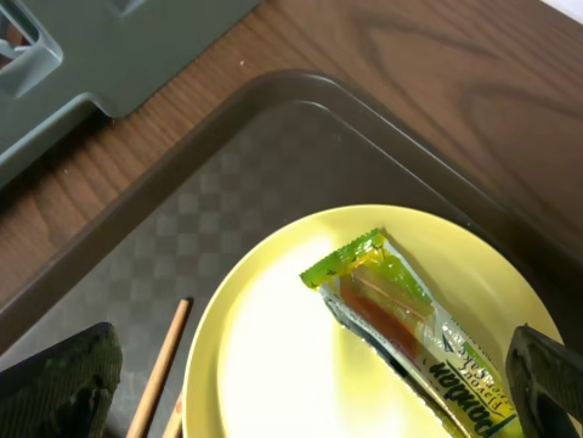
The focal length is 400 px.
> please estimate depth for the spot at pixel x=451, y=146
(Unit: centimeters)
Roughly 24.4 cm.
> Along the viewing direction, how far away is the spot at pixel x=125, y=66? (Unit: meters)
About 0.236 m from the camera.
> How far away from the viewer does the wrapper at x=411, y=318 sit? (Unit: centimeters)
Depth: 19.3 cm.
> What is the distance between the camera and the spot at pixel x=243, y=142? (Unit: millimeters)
About 249 mm from the camera.
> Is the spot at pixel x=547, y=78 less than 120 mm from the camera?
no
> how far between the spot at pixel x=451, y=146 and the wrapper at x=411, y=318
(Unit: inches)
Just about 4.6 in.
